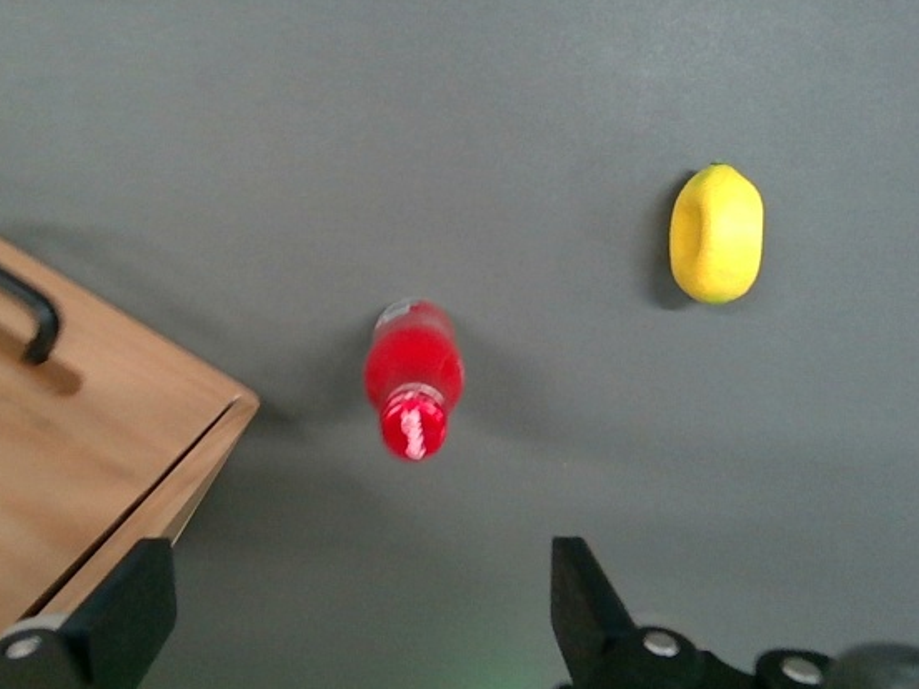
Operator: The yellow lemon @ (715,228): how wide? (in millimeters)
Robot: Around 54mm, I'd say.
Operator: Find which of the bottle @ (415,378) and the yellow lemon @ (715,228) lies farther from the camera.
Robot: That's the yellow lemon.
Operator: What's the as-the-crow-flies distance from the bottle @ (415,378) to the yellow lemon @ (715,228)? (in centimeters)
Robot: About 21.8cm.
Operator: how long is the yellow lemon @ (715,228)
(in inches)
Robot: Approximately 3.4in.
